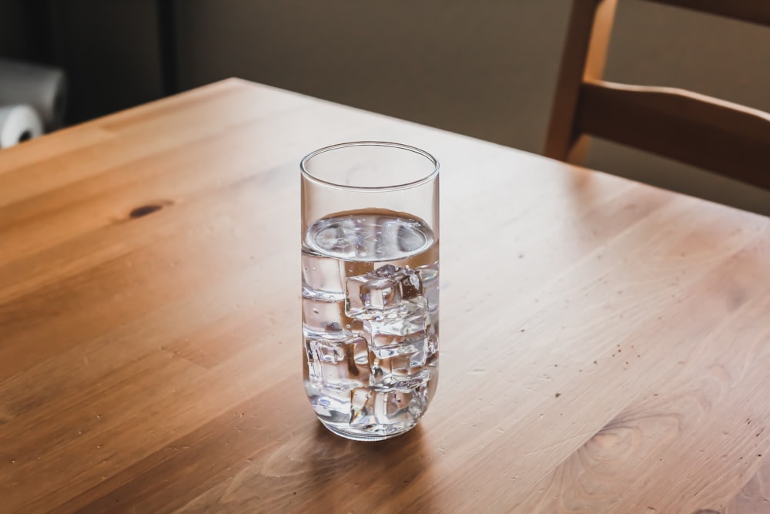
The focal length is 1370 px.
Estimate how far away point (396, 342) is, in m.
0.690
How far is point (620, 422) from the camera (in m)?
0.735
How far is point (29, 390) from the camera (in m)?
0.748
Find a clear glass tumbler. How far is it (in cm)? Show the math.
Pixel: (369, 287)
Opposite edges: (369, 141), (369, 439)
Apparent span = 439 - 141 = 298 px
Real span ≈ 15.1 cm
Depth = focal length · real span / apparent span = 1370 · 15.1 / 298 = 69.4 cm
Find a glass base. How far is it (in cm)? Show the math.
Pixel: (363, 432)
Opposite edges: (318, 420), (416, 425)
Apparent span = √((416 - 318)² + (425 - 420)²) = 98 px
Real span ≈ 5.1 cm
Depth = focal length · real span / apparent span = 1370 · 5.1 / 98 = 71.3 cm
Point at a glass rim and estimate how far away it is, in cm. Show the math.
Pixel: (369, 187)
Opposite edges: (299, 166), (438, 167)
Apparent span = √((438 - 299)² + (167 - 166)²) = 139 px
Real span ≈ 7.0 cm
Depth = focal length · real span / apparent span = 1370 · 7.0 / 139 = 69.0 cm
